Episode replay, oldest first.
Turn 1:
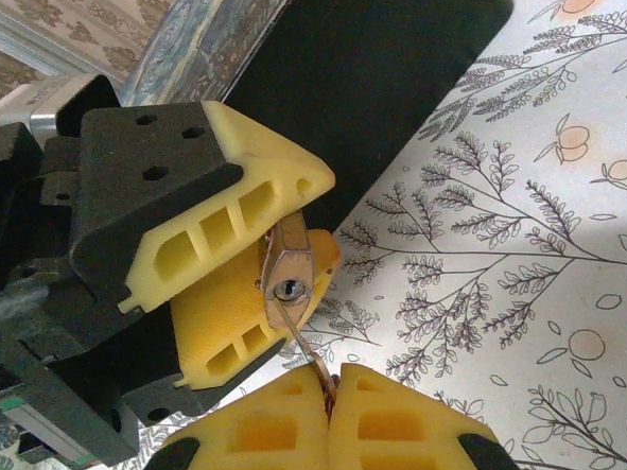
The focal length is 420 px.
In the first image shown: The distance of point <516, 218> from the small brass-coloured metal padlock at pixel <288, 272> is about 0.090 m.
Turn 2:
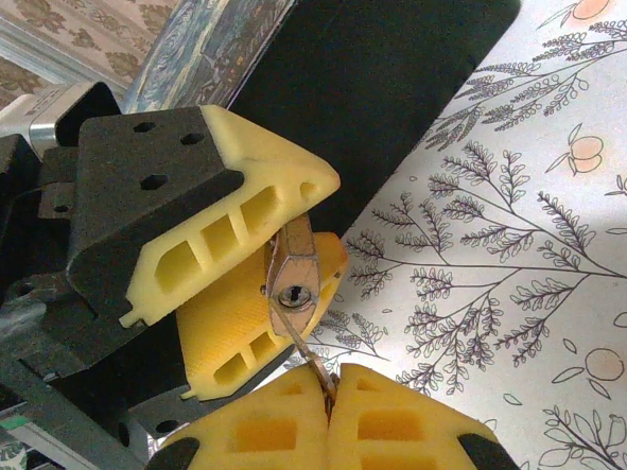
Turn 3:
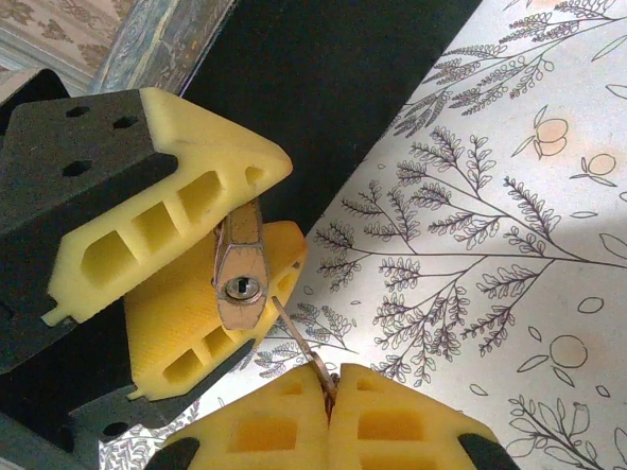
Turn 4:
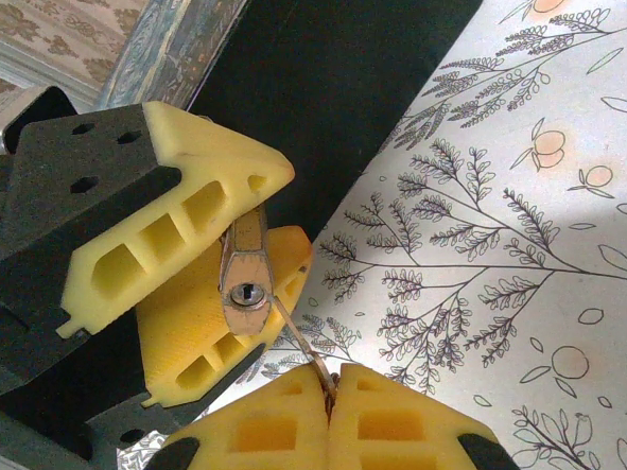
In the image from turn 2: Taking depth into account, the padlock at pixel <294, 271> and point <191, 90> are 0.119 m apart.
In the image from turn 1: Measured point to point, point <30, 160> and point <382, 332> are 0.132 m apart.
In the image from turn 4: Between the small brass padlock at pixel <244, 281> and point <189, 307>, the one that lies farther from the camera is point <189, 307>.
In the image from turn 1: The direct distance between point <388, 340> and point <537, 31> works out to 0.139 m.
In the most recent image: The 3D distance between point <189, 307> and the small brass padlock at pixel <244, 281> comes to 0.030 m.
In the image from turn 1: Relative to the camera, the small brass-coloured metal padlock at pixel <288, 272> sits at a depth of 0.102 m.
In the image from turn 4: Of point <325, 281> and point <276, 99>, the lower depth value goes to point <276, 99>.
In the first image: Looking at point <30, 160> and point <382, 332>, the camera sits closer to point <30, 160>.
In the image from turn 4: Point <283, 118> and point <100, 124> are 0.073 m apart.
